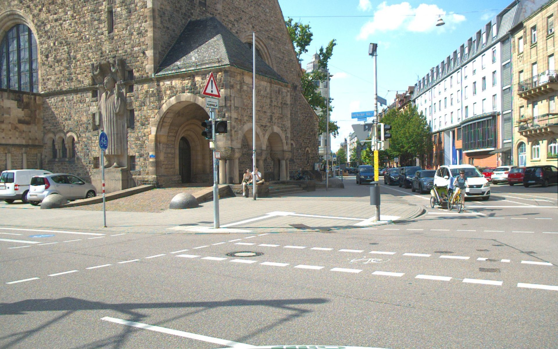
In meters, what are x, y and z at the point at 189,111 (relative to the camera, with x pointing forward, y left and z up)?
(29.40, 5.92, 3.61)

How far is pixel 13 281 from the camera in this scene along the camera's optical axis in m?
6.91

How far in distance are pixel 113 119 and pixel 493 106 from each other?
156 feet

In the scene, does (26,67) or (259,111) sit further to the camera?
(26,67)

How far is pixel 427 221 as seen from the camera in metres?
15.4

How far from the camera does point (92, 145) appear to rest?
30.4m

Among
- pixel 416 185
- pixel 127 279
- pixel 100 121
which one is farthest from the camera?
pixel 416 185

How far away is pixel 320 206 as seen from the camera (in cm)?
1980

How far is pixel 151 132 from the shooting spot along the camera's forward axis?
2797 cm

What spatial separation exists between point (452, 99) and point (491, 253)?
72918 mm

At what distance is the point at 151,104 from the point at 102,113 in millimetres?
3690

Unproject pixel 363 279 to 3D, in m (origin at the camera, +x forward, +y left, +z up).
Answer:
(6.90, -1.18, -1.50)

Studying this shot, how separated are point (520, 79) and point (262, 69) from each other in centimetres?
3520

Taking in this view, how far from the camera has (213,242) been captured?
1098cm

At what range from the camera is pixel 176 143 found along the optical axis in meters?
29.3

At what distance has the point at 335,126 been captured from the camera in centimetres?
7443

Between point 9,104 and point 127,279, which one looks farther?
point 9,104

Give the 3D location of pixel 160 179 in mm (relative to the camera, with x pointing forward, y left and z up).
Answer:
(27898, 7317, -444)

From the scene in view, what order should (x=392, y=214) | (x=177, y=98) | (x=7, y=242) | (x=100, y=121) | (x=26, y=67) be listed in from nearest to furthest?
(x=7, y=242) < (x=392, y=214) < (x=177, y=98) < (x=100, y=121) < (x=26, y=67)

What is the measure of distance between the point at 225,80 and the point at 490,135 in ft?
143

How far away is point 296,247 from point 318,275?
9.31 feet

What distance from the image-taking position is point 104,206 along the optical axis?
72.0 ft

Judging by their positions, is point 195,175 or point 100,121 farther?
point 195,175
